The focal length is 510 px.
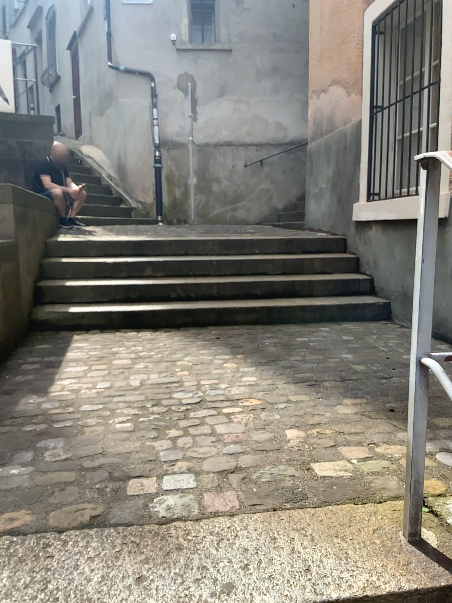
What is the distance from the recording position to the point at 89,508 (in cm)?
135

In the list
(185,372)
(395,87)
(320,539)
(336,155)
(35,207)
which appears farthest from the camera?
(336,155)

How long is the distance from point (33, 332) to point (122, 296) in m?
0.74

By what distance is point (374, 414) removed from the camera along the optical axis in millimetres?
2004

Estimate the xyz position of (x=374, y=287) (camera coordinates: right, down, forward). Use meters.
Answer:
(1.25, -0.06, 4.24)

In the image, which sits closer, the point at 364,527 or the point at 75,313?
the point at 364,527

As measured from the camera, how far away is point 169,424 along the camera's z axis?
1.93 meters

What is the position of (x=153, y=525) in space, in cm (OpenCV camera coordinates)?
(-18, 58, 128)

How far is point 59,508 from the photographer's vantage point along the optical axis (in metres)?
1.35

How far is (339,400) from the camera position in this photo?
2170 mm

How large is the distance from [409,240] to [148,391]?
2229mm

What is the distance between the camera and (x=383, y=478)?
1505 millimetres

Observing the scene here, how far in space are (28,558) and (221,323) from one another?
2.64 m

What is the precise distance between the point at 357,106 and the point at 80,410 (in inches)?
147

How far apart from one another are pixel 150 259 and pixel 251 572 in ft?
11.7

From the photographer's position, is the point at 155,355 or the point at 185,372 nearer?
the point at 185,372

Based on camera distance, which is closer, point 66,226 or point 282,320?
point 282,320

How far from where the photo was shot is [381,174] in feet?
13.9

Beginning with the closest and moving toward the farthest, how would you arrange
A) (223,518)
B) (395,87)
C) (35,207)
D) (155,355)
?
(223,518)
(155,355)
(35,207)
(395,87)

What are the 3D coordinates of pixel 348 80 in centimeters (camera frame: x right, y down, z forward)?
(111, -193, 455)

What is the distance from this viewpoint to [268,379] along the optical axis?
97.9 inches

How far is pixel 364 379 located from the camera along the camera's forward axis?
2.46m

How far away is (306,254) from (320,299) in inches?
30.6
